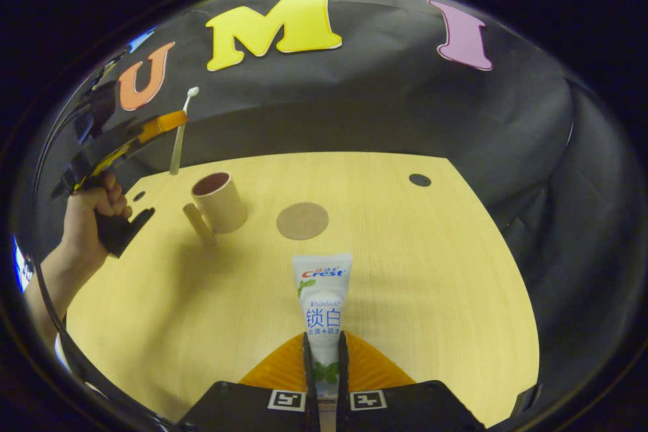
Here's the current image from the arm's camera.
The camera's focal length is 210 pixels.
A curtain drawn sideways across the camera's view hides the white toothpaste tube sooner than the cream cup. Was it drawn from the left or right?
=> Right.
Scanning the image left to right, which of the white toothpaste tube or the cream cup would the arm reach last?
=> The white toothpaste tube.
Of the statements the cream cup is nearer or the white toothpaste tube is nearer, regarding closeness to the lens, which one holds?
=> The white toothpaste tube is nearer.
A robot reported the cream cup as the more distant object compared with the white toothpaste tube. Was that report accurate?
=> Yes.
